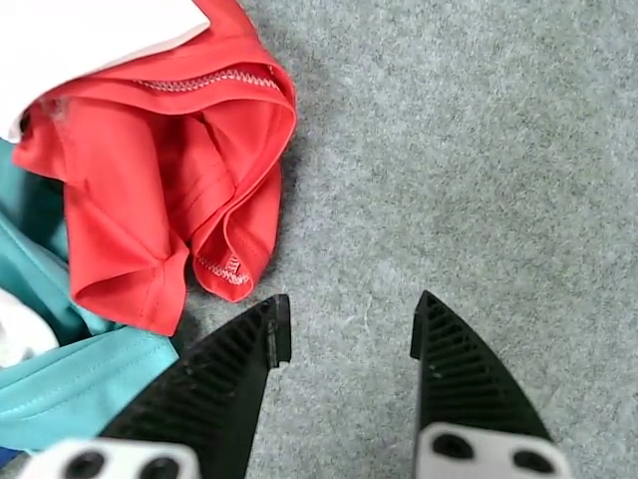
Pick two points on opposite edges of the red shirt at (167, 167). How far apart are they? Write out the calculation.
Real size ≈ 11.4 cm
Edges: (107, 69), (247, 295)
Apparent size = √((247 − 107)² + (295 − 69)²) = 266 px
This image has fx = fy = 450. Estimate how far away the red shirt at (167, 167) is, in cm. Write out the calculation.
Distance = focal length × real size / apparent size = 450 × 11.4 / 266 = 19.3 cm
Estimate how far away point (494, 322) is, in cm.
25.9
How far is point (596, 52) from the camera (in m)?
0.247
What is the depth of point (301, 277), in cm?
24.6
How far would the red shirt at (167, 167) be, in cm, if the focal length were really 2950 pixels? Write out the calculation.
Distance = focal length × real size / apparent size = 2950 × 11.4 / 266 = 126.4 cm
